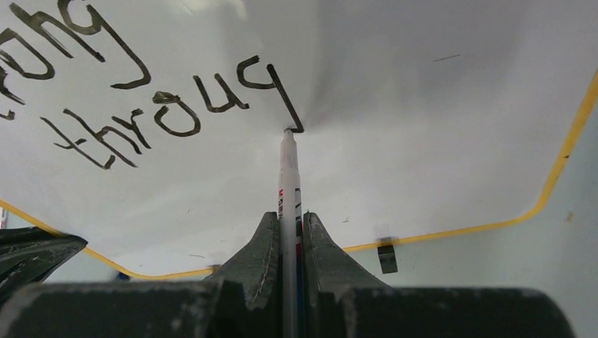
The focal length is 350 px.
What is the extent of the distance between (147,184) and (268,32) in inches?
5.02

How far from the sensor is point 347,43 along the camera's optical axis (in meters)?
0.145

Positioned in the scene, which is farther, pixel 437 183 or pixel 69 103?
pixel 437 183

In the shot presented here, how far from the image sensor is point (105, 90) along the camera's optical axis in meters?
0.158

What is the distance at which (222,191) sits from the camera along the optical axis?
22.4 centimetres

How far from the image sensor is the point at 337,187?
0.227 m

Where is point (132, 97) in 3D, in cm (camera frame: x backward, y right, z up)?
(-16.2, -7.7, 3.3)

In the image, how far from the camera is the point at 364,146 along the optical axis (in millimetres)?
196

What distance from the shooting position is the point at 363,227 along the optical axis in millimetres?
270

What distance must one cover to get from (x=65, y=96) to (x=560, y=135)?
0.253 metres

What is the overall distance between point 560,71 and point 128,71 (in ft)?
0.629

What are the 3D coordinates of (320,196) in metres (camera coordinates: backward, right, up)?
(-0.233, 0.014, -0.018)

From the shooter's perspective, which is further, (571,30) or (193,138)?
(193,138)

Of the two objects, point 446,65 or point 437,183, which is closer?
point 446,65

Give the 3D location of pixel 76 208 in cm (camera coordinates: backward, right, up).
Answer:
(-23.3, -14.9, -2.6)

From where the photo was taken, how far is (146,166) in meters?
0.202

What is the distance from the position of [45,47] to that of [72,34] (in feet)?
0.047

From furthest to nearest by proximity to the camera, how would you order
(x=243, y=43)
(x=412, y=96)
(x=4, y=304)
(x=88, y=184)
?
(x=4, y=304) > (x=88, y=184) > (x=412, y=96) > (x=243, y=43)

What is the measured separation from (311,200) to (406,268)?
0.127 meters

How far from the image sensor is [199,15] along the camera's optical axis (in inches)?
5.25

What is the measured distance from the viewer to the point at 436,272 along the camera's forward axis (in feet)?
0.987

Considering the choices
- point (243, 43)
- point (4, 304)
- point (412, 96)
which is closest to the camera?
point (243, 43)

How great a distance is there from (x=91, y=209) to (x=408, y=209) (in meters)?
0.219
